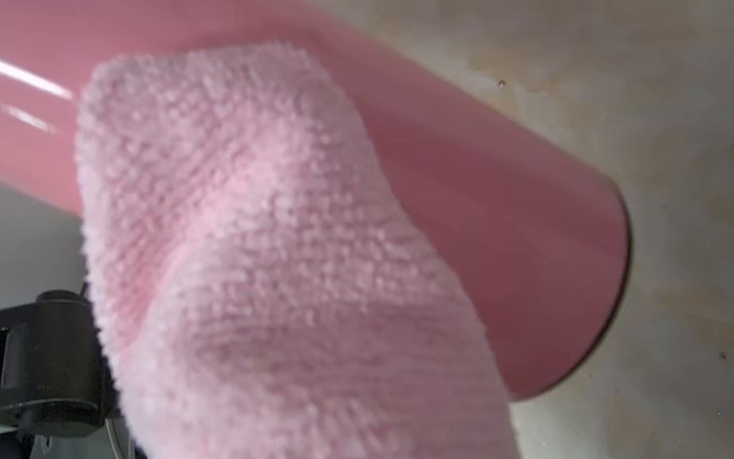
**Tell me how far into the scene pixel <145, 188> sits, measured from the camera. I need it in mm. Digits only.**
52

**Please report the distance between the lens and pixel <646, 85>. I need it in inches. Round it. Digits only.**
9

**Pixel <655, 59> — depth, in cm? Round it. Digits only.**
22

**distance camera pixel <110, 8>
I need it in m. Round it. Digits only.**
0.06

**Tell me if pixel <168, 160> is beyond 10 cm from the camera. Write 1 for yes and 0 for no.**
0

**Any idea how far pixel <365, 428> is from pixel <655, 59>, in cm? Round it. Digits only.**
22

